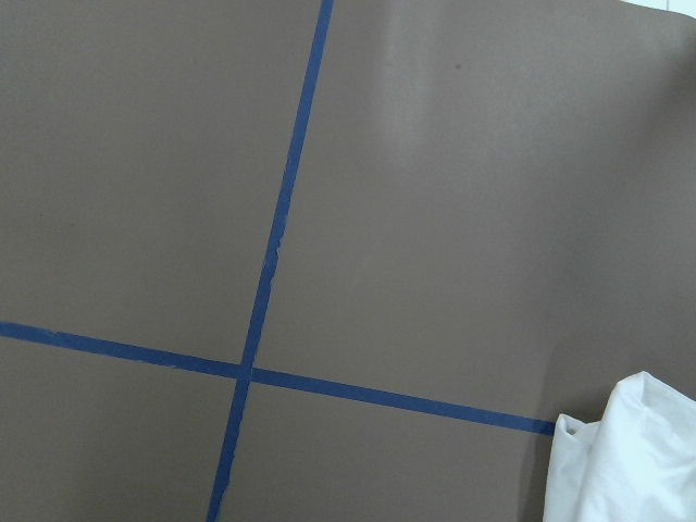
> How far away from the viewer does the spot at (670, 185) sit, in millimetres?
I'd say 444 millimetres.
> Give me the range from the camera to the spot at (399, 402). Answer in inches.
Depth: 14.6 inches.
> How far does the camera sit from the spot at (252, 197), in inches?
Looks like 15.1 inches.
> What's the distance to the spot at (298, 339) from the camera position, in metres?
Its depth is about 0.368 metres.
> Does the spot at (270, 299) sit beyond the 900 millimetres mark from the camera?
Nope
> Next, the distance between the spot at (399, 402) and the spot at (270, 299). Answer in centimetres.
Just about 12.1 centimetres.
